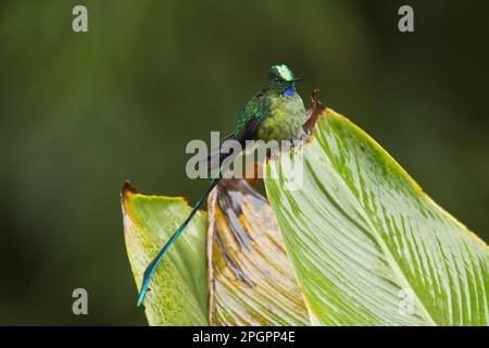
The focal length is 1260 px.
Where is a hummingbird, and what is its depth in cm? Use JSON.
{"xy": [251, 125], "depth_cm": 75.5}
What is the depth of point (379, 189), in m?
0.694
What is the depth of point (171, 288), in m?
0.722
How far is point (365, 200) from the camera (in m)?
0.696
